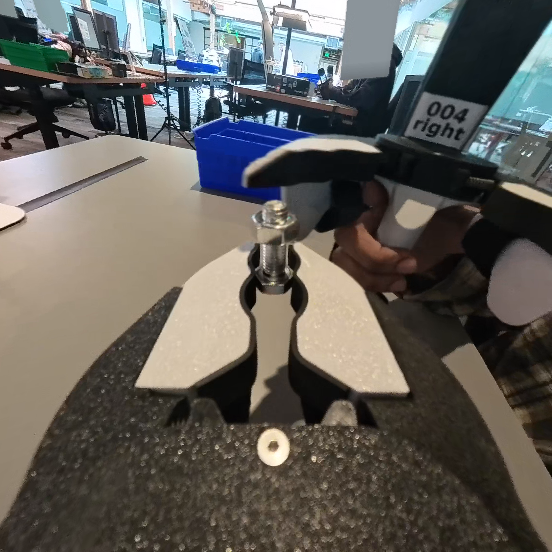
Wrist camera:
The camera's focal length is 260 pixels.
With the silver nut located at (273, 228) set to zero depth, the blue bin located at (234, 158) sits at thirty-seven centimetres.
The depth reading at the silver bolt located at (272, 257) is ten centimetres.
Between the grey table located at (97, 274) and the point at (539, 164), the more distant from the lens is the point at (539, 164).
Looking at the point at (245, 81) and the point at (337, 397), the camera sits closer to the point at (337, 397).
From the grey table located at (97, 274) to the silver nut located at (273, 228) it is twenty-seven centimetres.
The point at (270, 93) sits one hundred fifty-one centimetres from the camera.
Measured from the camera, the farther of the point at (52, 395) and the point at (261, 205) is the point at (261, 205).
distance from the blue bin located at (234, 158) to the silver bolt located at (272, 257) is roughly forty-two centimetres
